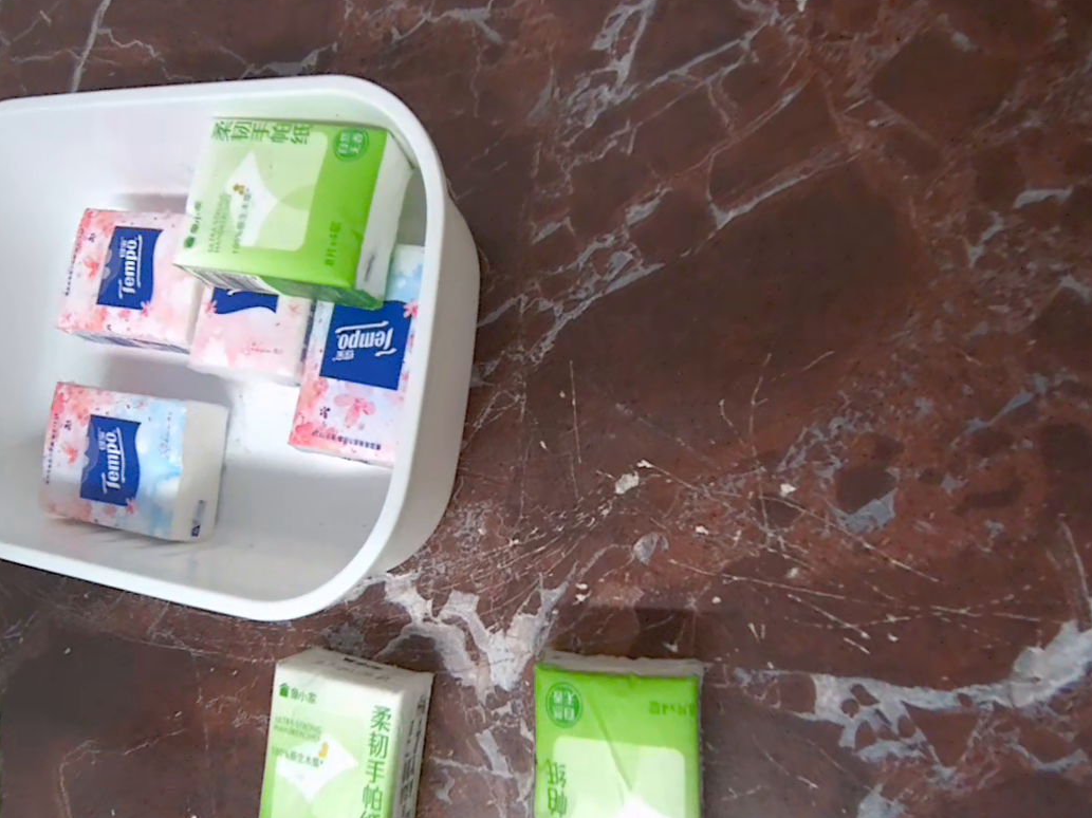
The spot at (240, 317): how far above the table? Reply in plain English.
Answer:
The spot at (240, 317) is 3.4 cm above the table.
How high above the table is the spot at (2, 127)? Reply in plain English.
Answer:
Measured up from the table, the spot at (2, 127) is at 6.2 cm.
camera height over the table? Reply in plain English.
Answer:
The camera is 25.2 cm above the table.
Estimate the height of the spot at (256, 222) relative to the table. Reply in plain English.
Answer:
Measured up from the table, the spot at (256, 222) is at 6.1 cm.
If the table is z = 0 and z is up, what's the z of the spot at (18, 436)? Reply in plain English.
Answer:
Measured up from the table, the spot at (18, 436) is at 1.7 cm.
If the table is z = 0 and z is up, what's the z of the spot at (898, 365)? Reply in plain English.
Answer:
Measured up from the table, the spot at (898, 365) is at 0.0 cm.
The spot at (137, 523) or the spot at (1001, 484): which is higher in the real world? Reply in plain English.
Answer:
Of the spot at (137, 523) and the spot at (1001, 484), the spot at (137, 523) is higher.
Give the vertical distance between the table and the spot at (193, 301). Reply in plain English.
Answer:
The spot at (193, 301) is 3.1 cm above the table.
